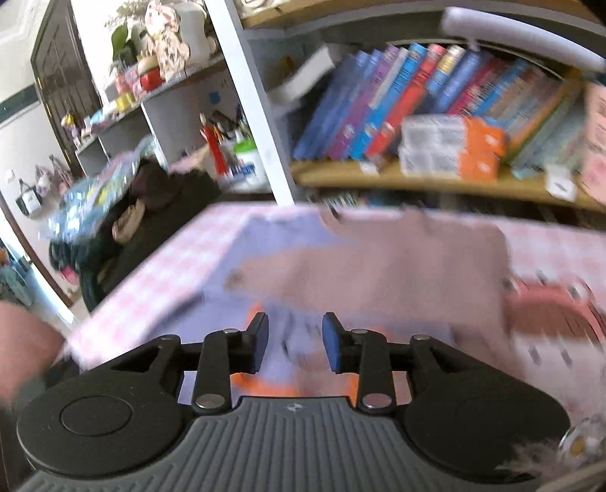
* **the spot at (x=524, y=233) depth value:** 11 in
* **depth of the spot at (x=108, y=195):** 20 in
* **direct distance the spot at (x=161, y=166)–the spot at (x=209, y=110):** 15 in
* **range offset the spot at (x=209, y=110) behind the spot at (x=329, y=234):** 16 in
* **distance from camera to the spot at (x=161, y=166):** 21 in
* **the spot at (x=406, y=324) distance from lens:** 9 in
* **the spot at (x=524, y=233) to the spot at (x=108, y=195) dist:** 29 in
